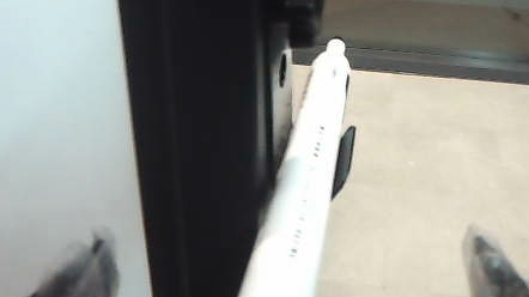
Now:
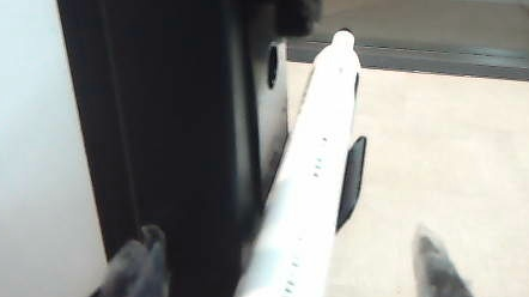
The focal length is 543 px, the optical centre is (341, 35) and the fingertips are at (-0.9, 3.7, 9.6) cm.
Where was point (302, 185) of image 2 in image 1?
[305, 161]
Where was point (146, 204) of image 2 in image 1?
[185, 175]
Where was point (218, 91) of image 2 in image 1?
[248, 87]
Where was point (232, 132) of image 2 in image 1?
[255, 120]
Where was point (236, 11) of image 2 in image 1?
[261, 28]
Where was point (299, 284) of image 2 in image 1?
[305, 233]
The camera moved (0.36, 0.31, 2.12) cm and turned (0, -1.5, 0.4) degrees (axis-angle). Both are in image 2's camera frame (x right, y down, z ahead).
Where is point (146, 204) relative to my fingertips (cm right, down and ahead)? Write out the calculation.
Match in image 1: (185, 175)
Lens distortion: small
With the camera's turn undone = (185, 175) rotated by (0, 1.5, -0.4) degrees = (201, 175)
Disparity in x = 201 - 146 = 55 px
Pixels from centre = 201 - 341 = -140 px
Depth = (focal length * move right - pixels from centre * move ahead) / disparity = (543 * 0.36 - (-140) * 2.12) / 55 = (195.48 - (-296.8)) / 55 = 492.28 / 55 = 9.0 cm
Right of the camera = (x - centre x) * depth / focal length = (146 - 341) * 9.0 / 543 = -3.2 cm
Down from the camera = (y - centre y) * depth / focal length = (204 - 35) * 9.0 / 543 = 2.8 cm
Offset = (right, down, depth) - fingertips = (-3.2, 2.8, 9.0) - (-0.9, 3.7, 9.6) = (-2.3, -0.9, -0.6) cm
Between the fingers? maybe
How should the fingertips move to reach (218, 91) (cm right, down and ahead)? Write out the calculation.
Match in image 1: (248, 87)
Lens distortion: small
With the camera's turn undone = (248, 87) rotated by (0, 1.5, -0.4) degrees = (263, 87)
Disparity in x = 263 - 218 = 45 px
Pixels from centre = 263 - 341 = -78 px
Depth = (focal length * move right - pixels from centre * move ahead) / disparity = (543 * 0.36 - (-78) * 2.12) / 45 = (195.48 - (-165.36)) / 45 = 360.84 / 45 = 8.0 cm
Right of the camera = (x - centre x) * depth / focal length = (218 - 341) * 8.0 / 543 = -1.8 cm
Down from the camera = (y - centre y) * depth / focal length = (91 - 35) * 8.0 / 543 = 0.8 cm
Offset = (right, down, depth) - fingertips = (-1.8, 0.8, 8.0) - (-0.9, 3.7, 9.6) = (-0.9, -2.9, -1.6) cm
Between the fingers? no
